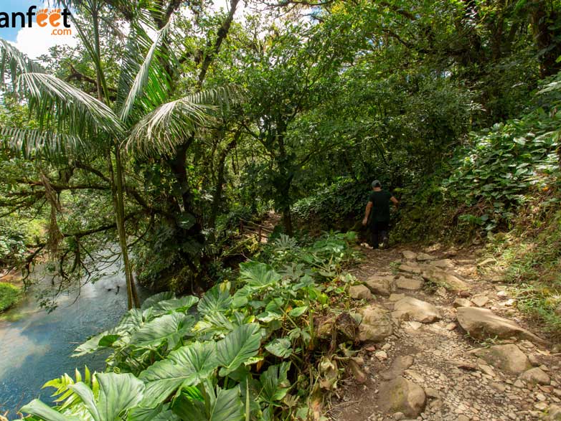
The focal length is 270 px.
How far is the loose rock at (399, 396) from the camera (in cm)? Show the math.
Edge pixels: (378, 397), (426, 397)
Real size ≈ 27.1 cm
Size in pixels = 426 − 378 = 48 px
Depth = focal length × real size / size in pixels = 270 × 27.1 / 48 = 152.4 cm
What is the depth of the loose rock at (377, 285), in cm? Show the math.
Edge pixels: (365, 283), (392, 283)
Real size ≈ 28.2 cm
Size in pixels = 392 − 365 = 27 px
Depth = focal length × real size / size in pixels = 270 × 28.2 / 27 = 282.0 cm
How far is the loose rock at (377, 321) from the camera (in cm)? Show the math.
Edge pixels: (375, 304), (375, 342)
Real size ≈ 28.5 cm
Size in pixels = 342 − 304 = 38 px
Depth = focal length × real size / size in pixels = 270 × 28.5 / 38 = 202.5 cm
